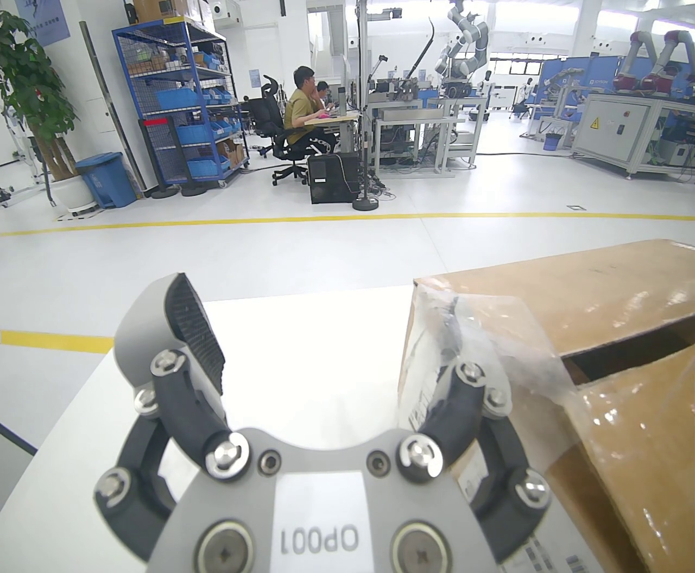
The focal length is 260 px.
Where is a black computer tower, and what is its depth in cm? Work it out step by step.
Pixel: (334, 182)
Edge pixels: (308, 179), (357, 177)
Size in the image = sqrt((357 - 308)^2 + (179 - 177)^2) = 49 px
Real size ≈ 48.5 cm
Depth = focal length * real size / size in the image = 260 * 48.5 / 49 = 257.3 cm
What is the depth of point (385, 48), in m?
4.730
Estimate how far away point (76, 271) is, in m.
1.866
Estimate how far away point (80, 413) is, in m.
0.313
